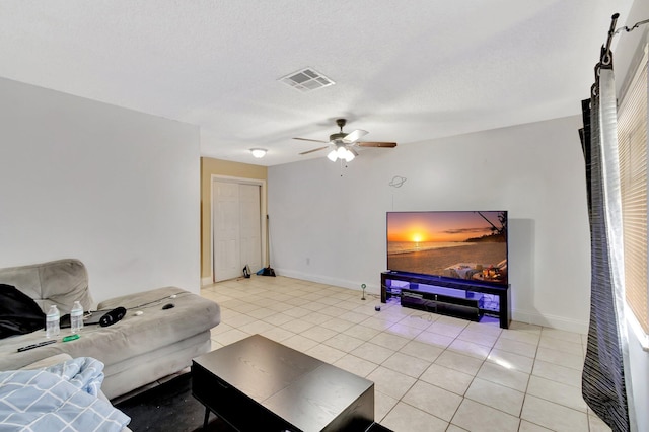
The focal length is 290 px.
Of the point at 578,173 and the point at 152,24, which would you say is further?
the point at 578,173

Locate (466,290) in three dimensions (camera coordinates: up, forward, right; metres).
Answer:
(-0.92, 3.62, 1.76)

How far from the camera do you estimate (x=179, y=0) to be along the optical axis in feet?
4.94

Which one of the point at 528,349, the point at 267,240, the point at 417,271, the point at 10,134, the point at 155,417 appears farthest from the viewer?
the point at 267,240

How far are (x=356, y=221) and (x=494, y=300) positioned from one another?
2356 millimetres

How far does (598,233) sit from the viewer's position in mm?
1457

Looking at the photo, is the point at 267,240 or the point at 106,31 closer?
the point at 106,31

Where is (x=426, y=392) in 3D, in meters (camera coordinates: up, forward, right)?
(-1.35, 2.24, 0.78)

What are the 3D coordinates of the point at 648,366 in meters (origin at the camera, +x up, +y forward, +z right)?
(-0.61, 1.18, 1.30)

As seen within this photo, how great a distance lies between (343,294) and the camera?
4.90m

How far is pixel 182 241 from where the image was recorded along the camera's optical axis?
135 inches

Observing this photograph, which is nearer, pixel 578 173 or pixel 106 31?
pixel 106 31

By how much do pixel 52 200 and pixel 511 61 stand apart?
390 centimetres

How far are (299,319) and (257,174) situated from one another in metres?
3.64

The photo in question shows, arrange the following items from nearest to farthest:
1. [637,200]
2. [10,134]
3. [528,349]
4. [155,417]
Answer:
[637,200] → [155,417] → [10,134] → [528,349]

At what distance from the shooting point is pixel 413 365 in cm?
264

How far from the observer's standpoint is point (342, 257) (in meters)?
5.34

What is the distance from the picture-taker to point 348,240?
5.25m

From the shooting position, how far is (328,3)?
153 centimetres

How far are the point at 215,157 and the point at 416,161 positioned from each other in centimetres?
364

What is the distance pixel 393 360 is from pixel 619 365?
177 cm

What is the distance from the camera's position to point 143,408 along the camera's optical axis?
2105mm

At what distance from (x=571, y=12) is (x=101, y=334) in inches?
138
